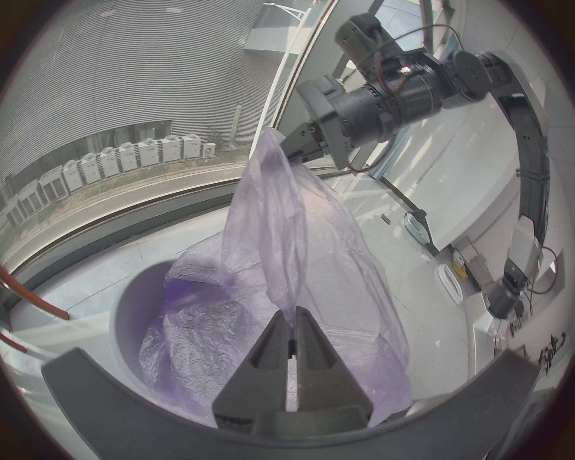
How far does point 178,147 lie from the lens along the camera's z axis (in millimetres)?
407

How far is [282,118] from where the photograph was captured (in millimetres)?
575

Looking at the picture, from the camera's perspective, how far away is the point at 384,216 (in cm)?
134.9

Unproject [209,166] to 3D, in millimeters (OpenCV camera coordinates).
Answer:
(-311, -255, 553)

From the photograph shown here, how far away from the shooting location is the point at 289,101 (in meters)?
0.525

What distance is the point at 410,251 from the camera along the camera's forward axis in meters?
1.126

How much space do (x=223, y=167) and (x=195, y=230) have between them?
0.294 meters

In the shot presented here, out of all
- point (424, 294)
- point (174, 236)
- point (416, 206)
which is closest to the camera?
point (174, 236)

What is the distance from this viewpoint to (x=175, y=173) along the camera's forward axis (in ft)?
1.524

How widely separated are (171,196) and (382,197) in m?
2.098

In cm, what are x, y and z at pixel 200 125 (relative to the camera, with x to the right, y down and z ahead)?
(-28.5, -34.3, 40.9)

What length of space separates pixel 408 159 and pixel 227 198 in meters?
2.841

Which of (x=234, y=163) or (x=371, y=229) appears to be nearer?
(x=234, y=163)

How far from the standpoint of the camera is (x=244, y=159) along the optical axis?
665 millimetres

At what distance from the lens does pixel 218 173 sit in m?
0.617

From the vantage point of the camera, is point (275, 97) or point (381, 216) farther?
point (381, 216)

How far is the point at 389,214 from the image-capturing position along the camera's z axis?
4.836ft

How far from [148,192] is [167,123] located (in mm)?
242

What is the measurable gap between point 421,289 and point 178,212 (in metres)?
1.452

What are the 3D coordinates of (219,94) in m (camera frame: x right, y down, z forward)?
(-0.215, -0.431, 0.371)

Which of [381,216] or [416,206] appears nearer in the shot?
[381,216]

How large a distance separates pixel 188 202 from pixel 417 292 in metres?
1.356

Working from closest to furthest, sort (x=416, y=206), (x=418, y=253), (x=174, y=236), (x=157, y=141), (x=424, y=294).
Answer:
(x=157, y=141) < (x=174, y=236) < (x=424, y=294) < (x=418, y=253) < (x=416, y=206)
